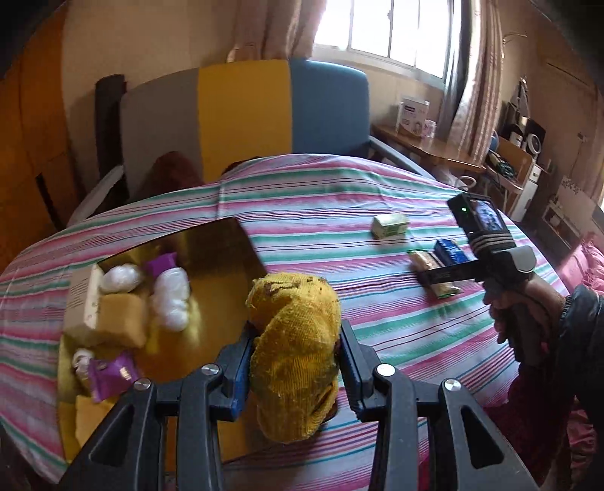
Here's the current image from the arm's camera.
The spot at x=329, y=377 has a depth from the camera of 0.090 metres.
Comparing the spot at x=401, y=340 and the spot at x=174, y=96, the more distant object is the spot at x=174, y=96.
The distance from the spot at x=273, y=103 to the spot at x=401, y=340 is 0.921 metres.
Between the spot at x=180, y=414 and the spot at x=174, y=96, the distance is 1.039 metres.
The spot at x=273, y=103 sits 0.764 metres from the camera.
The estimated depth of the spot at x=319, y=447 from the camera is 0.158 metres.
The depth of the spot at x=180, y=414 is 0.050 metres.
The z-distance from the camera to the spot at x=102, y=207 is 0.635 metres.
